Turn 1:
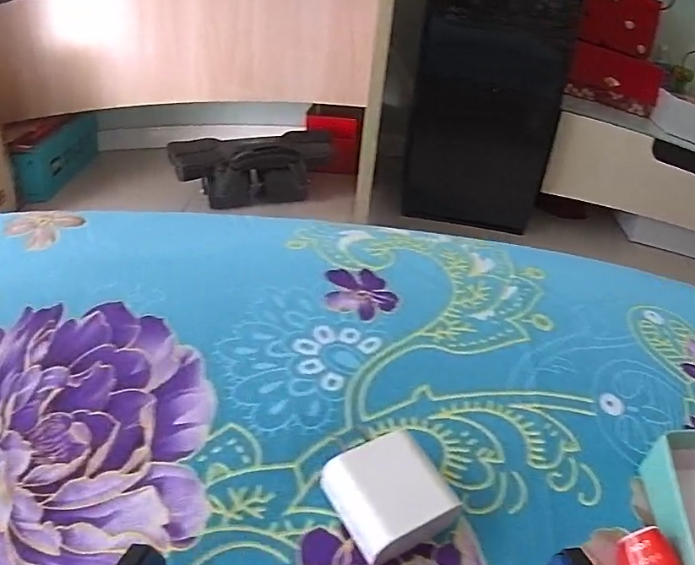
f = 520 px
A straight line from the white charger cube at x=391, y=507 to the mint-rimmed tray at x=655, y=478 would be 13.6 centimetres long.
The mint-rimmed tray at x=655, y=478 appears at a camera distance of 20.5 centimetres.
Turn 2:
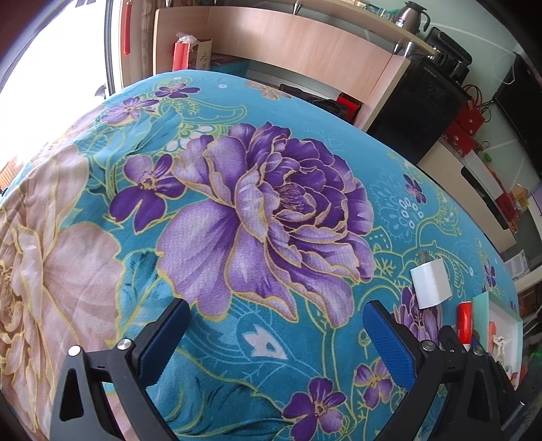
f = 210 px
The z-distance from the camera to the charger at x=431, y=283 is 14.9 centimetres.
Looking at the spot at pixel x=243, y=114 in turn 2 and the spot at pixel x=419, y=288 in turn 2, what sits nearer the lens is the spot at pixel x=419, y=288 in turn 2.
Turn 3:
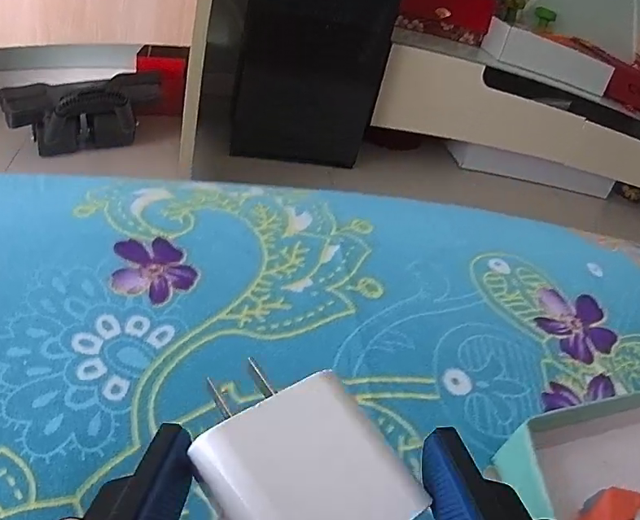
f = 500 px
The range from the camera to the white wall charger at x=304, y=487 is 9.7 centimetres.
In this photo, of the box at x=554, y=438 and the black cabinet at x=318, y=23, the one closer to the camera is the box.
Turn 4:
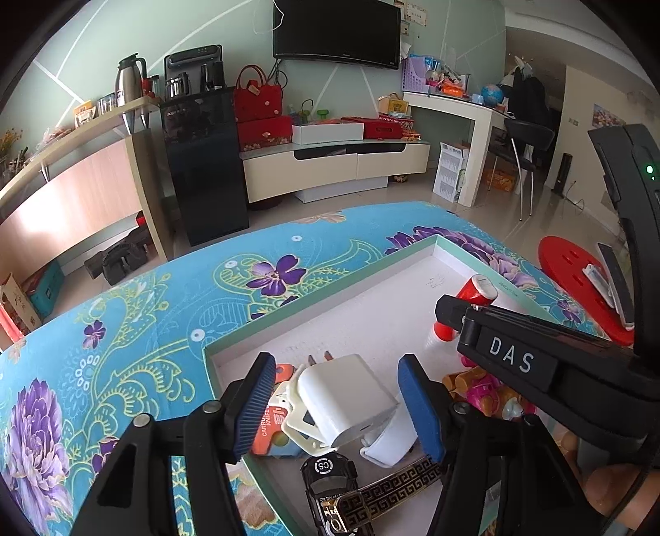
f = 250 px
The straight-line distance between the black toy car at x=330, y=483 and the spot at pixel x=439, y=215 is 42.2 centimetres.
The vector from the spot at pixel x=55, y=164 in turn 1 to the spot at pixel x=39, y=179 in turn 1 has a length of 8.9 centimetres.
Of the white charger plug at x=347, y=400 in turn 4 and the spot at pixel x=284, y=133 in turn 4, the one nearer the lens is the white charger plug at x=347, y=400 in turn 4.
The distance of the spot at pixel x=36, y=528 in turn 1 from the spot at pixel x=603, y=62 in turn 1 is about 147.4 centimetres.
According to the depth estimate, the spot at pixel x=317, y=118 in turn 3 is 117.4 centimetres from the camera.
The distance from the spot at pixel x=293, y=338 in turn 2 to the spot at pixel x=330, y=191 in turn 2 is 13.5 centimetres.
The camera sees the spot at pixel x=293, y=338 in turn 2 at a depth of 12.1 centimetres.
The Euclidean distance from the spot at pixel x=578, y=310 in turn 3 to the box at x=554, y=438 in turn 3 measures 11.5 centimetres.
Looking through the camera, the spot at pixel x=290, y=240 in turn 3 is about 27.4 centimetres away.
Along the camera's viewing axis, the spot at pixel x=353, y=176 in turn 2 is 21.0 centimetres out.
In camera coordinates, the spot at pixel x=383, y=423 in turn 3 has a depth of 20.3 centimetres.
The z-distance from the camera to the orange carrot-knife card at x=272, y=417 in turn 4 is 14.9 centimetres.
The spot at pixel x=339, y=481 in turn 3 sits 9.9 centimetres from the camera.
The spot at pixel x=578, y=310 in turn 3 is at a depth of 28.9 centimetres.
